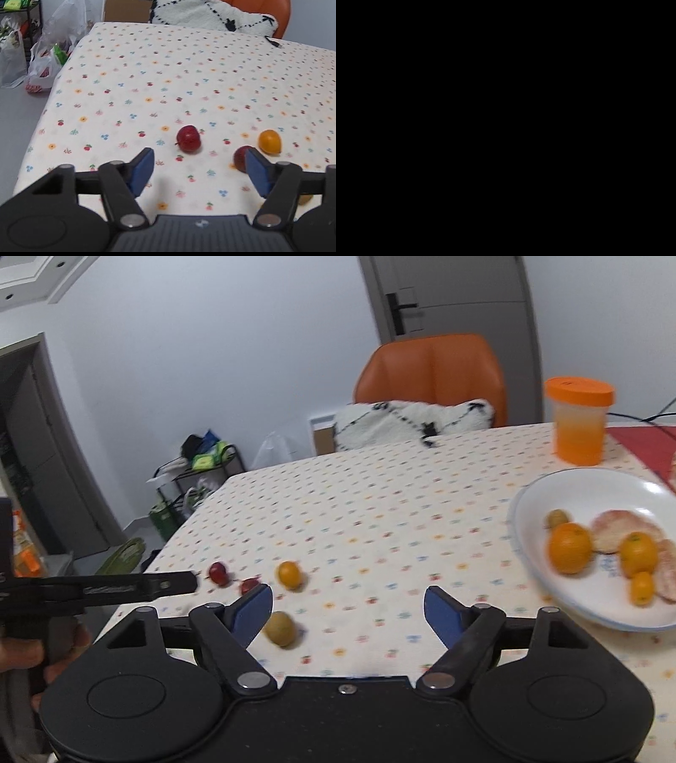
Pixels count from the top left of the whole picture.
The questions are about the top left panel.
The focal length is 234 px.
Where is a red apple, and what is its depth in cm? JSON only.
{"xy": [189, 139], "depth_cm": 21.6}
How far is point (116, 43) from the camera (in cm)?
36.8
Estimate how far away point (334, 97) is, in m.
0.381
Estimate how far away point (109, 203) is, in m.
0.068
